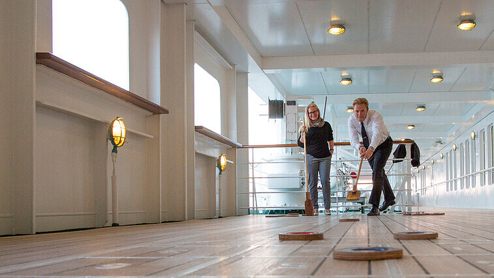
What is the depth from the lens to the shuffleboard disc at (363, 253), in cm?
112.4
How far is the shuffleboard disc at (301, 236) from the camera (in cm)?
176.2
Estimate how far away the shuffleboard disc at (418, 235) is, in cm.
170.8
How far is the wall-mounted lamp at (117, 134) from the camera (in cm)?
329.3
